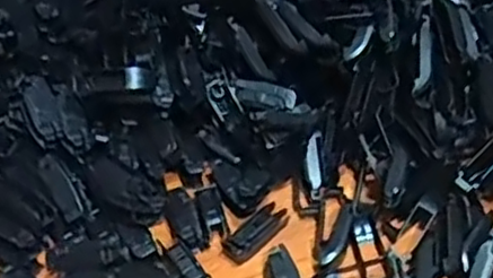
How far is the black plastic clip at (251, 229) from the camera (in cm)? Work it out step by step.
Edges: (229, 258), (286, 208)
Physical size ≈ 5.0 cm
Apparent size = √((286 − 229)² + (258 − 208)²) = 76 px
Focal length ≈ 720 px
Distance from the camera = focal length × physical size / apparent size = 720 × 5.0 / 76 = 47.4 cm
